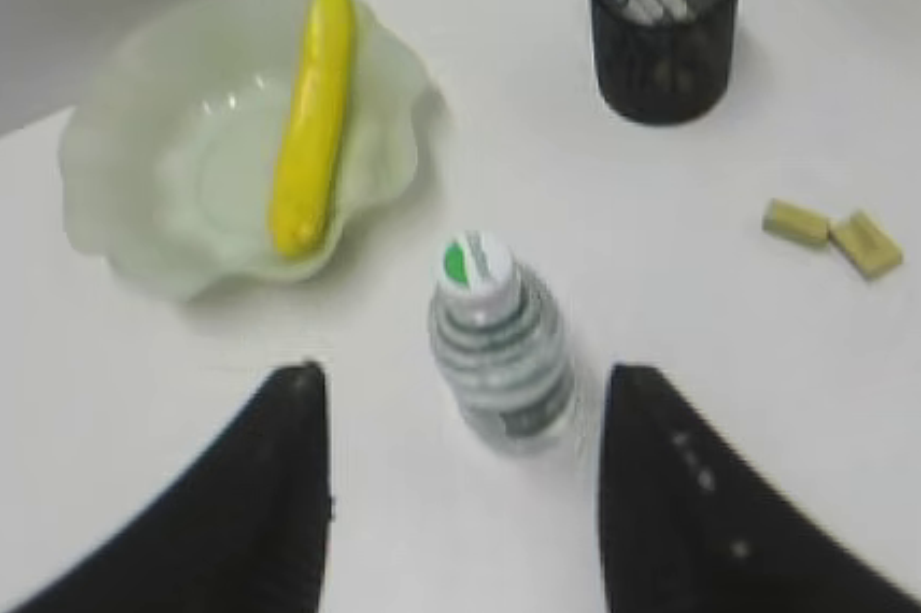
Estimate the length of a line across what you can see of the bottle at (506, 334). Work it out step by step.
Real size ≈ 5.6 cm
Edge pixels: (438, 368), (558, 309)
Size in pixels = √((558 - 438)² + (368 - 309)²) = 134 px
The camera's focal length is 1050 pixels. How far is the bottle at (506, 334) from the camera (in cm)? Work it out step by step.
Distance = focal length · real size / size in pixels = 1050 · 5.6 / 134 = 43.9 cm
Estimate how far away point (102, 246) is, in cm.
58.5
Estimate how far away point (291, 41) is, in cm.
65.4
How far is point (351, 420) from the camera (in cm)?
55.5
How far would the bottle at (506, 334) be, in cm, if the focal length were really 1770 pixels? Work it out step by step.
Distance = focal length · real size / size in pixels = 1770 · 5.6 / 134 = 74.0 cm
